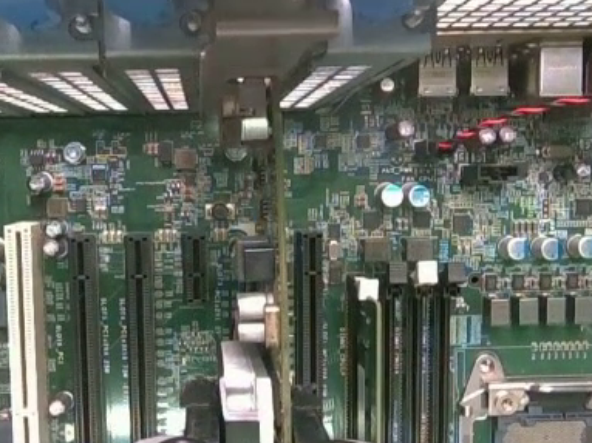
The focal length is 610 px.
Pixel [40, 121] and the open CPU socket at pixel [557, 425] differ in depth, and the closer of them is pixel [40, 121].
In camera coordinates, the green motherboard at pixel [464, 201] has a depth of 0.236 metres.
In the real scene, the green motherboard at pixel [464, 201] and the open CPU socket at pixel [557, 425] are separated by 0.093 metres, point to point.
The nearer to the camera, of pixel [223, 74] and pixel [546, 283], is pixel [223, 74].
